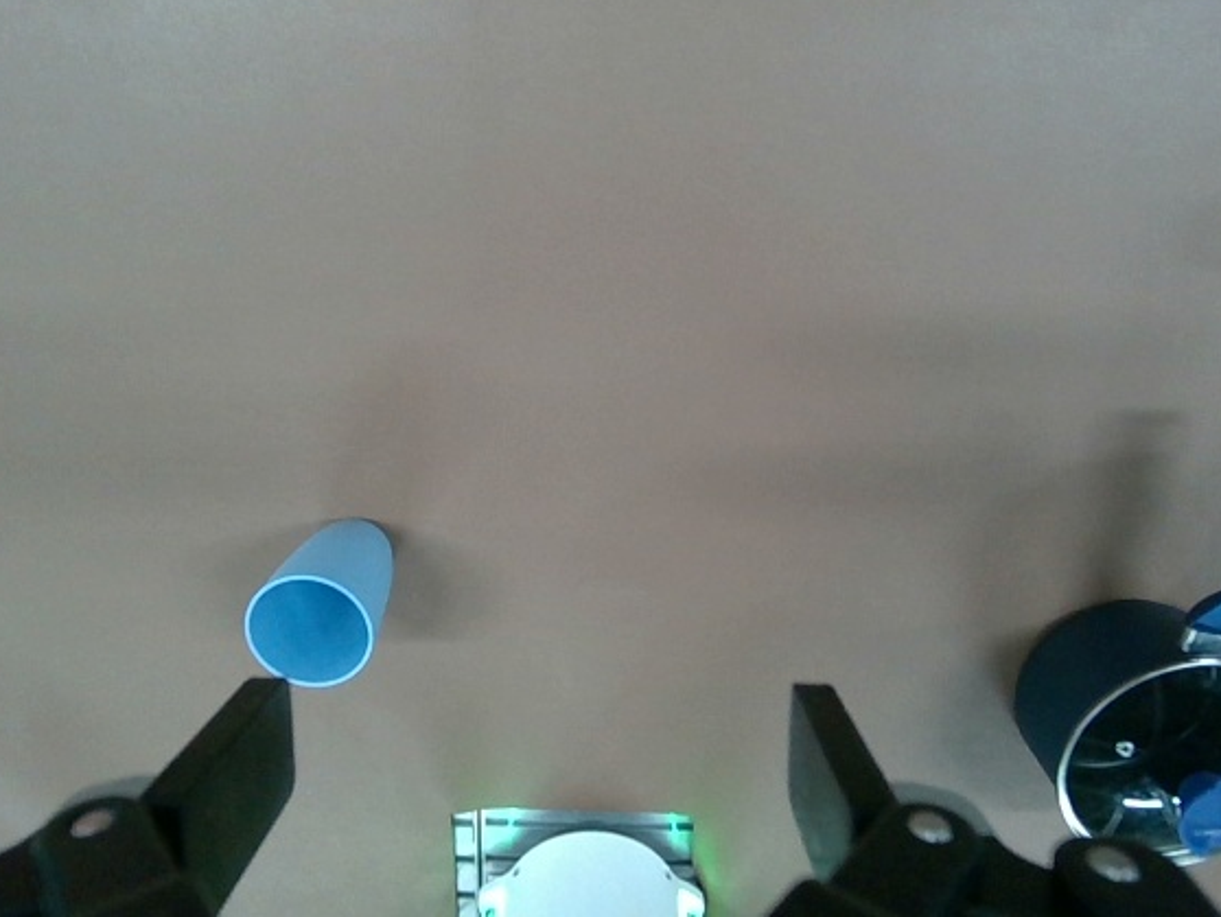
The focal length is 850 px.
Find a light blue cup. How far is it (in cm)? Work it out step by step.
Pixel: (316, 616)
Endpoints: (286, 560), (372, 647)
Size in pixels = √((372 - 286)² + (647 - 560)²) = 122 px
Physical size ≈ 7.6 cm
Depth = focal length · physical size / size in pixels = 850 · 7.6 / 122 = 53.0 cm
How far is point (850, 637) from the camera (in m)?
0.633
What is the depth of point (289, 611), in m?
0.551
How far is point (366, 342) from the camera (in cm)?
56.3
